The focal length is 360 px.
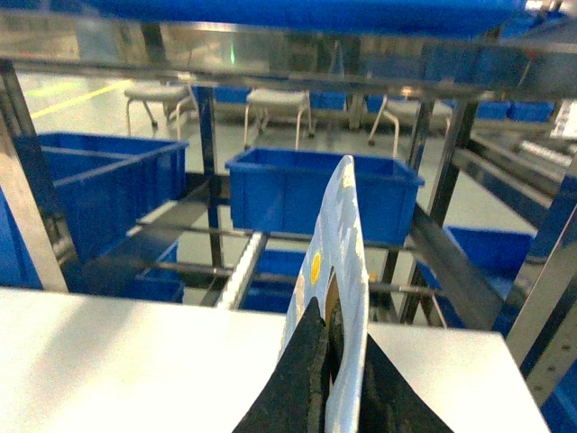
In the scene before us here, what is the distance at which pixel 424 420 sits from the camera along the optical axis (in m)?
0.06

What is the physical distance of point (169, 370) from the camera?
0.41 m

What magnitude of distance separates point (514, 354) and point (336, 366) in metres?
0.52

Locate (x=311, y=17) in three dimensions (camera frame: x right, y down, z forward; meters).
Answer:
(0.013, -0.183, 0.321)

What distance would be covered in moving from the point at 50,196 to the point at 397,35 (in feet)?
1.45

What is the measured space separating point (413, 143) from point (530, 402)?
802 mm

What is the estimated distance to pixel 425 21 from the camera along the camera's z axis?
31.2cm

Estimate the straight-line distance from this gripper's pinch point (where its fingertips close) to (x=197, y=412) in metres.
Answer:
0.33

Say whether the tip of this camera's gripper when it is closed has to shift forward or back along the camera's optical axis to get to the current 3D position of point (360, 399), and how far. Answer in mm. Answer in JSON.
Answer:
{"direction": "back", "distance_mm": 32}

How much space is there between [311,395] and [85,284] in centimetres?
57.5

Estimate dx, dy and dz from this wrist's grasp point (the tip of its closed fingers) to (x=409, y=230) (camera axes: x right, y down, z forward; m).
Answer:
(0.268, -0.004, 0.781)

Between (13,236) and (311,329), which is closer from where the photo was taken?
(311,329)

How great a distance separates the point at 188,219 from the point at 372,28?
78.5 cm

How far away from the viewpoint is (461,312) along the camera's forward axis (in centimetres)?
63.8

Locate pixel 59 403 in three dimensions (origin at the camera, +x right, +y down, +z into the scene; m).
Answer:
(-0.245, 0.187, 0.369)

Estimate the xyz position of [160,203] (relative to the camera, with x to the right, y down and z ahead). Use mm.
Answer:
(-379, -54, 1009)

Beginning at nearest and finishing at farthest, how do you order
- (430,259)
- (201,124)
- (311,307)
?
(311,307)
(430,259)
(201,124)

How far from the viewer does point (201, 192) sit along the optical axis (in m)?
1.10

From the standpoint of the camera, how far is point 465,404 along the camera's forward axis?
0.38 metres

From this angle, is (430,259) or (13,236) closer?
(13,236)

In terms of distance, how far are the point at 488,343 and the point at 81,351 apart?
1.635 feet

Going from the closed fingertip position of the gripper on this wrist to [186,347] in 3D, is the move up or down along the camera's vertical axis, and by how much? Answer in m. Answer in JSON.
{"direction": "down", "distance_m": 0.128}

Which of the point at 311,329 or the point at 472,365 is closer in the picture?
the point at 311,329

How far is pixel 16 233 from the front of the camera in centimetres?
55.4

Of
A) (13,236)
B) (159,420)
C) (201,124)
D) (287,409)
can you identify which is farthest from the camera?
(201,124)

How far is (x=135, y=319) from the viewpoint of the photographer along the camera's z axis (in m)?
0.47

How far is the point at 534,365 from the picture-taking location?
0.56 meters
